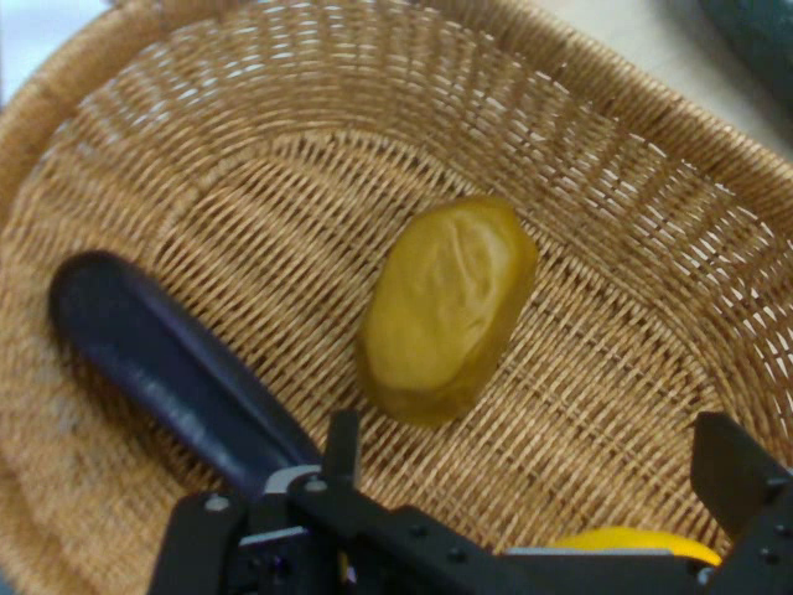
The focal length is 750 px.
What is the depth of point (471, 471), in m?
0.305
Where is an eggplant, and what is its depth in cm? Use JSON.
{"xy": [162, 360], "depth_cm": 28.8}
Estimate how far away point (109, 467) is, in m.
0.300
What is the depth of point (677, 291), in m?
0.305
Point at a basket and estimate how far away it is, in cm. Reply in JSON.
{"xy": [309, 98], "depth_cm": 34.3}
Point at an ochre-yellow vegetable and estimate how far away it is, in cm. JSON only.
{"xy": [450, 311], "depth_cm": 26.4}
